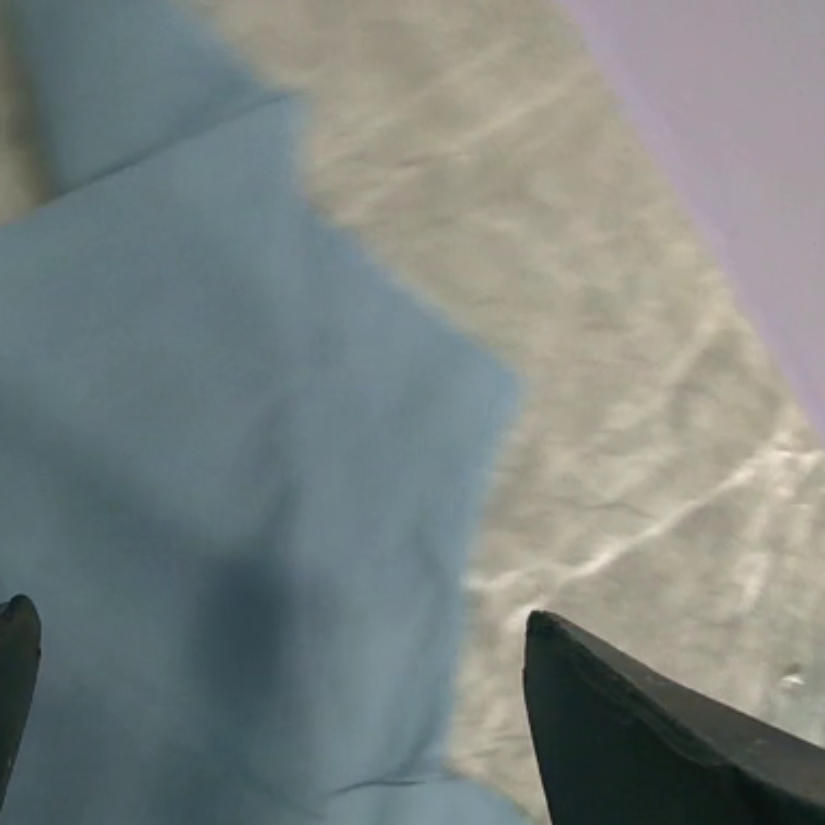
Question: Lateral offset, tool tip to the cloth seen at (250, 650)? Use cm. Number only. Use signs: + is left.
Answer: +1.0

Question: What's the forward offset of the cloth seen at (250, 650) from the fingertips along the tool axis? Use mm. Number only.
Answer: 33

